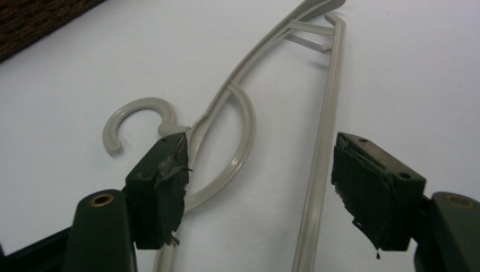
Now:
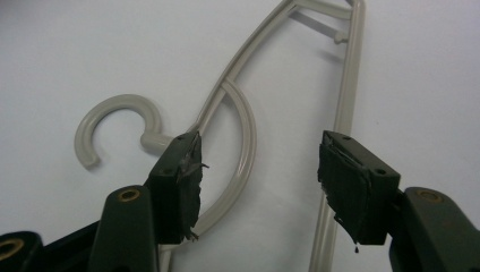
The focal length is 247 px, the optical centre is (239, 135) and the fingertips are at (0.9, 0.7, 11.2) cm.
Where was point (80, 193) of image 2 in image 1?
[104, 175]
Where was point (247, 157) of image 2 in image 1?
[245, 145]
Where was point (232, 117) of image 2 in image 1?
[236, 112]
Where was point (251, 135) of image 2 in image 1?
[251, 126]
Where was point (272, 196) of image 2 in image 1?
[270, 174]
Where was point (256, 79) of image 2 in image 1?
[256, 85]
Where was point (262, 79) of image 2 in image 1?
[261, 83]
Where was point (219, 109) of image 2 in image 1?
[224, 106]
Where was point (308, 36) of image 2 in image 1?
[300, 52]
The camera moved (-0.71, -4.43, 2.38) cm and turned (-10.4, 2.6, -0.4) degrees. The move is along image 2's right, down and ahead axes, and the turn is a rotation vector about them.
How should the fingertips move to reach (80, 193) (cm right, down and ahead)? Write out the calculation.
Same point in image 1: (104, 175)
Lens distortion: small
Corrected for the turn = (104, 175) rotated by (10.4, -2.6, 0.4) degrees = (91, 129)
Parallax in y = 129 - 193 = -64 px
Pixels from centre = 129 - 135 = -6 px
Depth = (focal length * move down - pixels from centre * move ahead) / parallax = (247 * (-4.43) - (-6) * 2.38) / (-64) = (-1094.21 - (-14.28)) / (-64) = -1079.93 / (-64) = 16.9 cm
Right of the camera = (x - centre x) * depth / focal length = (80 - 239) * 16.9 / 247 = -10.9 cm
Down from the camera = (y - centre y) * depth / focal length = (193 - 135) * 16.9 / 247 = 4.0 cm
From the fingertips = (right, down, depth) - fingertips = (-10.9, 4.0, 16.9) - (0.9, 0.7, 11.2) = (-11.8, 3.3, 5.7) cm
If I closed now, would that point be between the fingertips? no
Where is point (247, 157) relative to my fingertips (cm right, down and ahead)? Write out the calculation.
Same point in image 1: (245, 145)
Lens distortion: small
Corrected for the turn = (245, 145) rotated by (10.4, -2.6, 0.4) degrees = (234, 100)
Parallax in y = 100 - 157 = -57 px
Pixels from centre = 100 - 135 = -35 px
Depth = (focal length * move down - pixels from centre * move ahead) / parallax = (247 * (-4.43) - (-35) * 2.38) / (-57) = (-1094.21 - (-83.3)) / (-57) = -1010.91 / (-57) = 17.7 cm
Right of the camera = (x - centre x) * depth / focal length = (247 - 239) * 17.7 / 247 = 0.6 cm
Down from the camera = (y - centre y) * depth / focal length = (157 - 135) * 17.7 / 247 = 1.6 cm
From the fingertips = (right, down, depth) - fingertips = (0.6, 1.6, 17.7) - (0.9, 0.7, 11.2) = (-0.3, 0.9, 6.5) cm
If I closed now, would that point be between the fingertips? no
